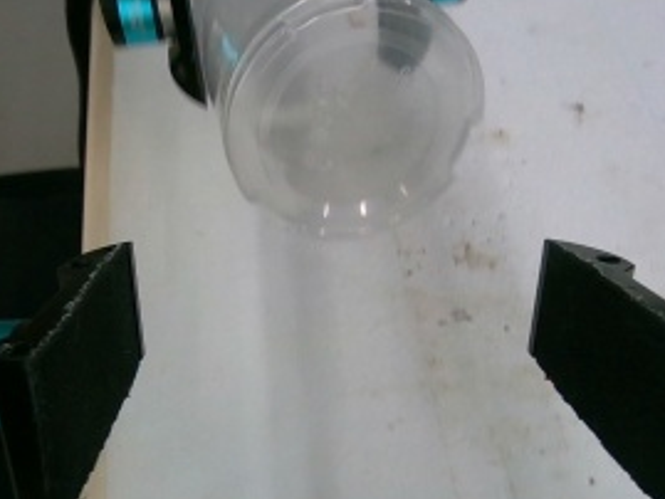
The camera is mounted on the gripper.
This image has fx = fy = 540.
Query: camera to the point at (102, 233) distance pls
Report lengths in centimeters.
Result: I'd estimate 25.9 cm.
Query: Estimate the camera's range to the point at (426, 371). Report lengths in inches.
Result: About 9.6 in from the camera.
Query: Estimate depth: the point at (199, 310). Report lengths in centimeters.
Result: It's about 24.6 cm away.
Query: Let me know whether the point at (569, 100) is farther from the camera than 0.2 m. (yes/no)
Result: yes
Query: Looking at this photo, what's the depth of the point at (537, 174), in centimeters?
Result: Somewhere near 29.2 cm.
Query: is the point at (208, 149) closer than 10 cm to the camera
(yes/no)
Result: no
